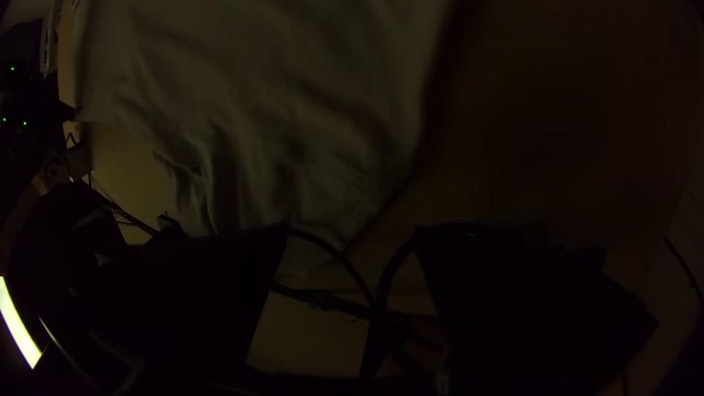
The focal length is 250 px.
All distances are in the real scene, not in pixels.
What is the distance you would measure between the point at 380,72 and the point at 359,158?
5.2cm

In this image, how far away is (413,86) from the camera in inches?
4.91

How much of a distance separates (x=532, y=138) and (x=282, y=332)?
353 millimetres

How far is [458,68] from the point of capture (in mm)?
119

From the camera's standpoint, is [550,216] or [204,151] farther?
[204,151]

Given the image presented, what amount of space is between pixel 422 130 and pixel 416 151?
0.013m

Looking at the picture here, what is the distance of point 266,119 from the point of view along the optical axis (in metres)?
0.156

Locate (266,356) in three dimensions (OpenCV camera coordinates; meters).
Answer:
(-0.157, 0.353, 0.354)

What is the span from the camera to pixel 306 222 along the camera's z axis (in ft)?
0.592

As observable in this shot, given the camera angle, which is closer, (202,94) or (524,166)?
(524,166)

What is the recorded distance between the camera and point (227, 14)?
0.434ft

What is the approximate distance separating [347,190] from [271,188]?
0.184ft

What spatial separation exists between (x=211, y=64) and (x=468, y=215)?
0.205 metres

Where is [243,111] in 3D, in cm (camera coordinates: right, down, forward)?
(-7.2, -3.8, 15.8)

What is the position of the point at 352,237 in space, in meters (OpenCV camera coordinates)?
(0.001, 0.051, 0.177)

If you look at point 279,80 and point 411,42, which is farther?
point 279,80

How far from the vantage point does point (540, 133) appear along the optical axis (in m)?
0.118

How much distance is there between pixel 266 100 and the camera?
0.494 ft

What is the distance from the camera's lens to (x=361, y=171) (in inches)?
6.07

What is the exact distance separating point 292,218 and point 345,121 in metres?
0.085

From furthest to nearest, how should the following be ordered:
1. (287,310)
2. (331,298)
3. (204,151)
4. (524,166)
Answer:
1. (287,310)
2. (331,298)
3. (204,151)
4. (524,166)

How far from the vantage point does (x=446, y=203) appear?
151mm

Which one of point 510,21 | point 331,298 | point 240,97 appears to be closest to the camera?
point 510,21
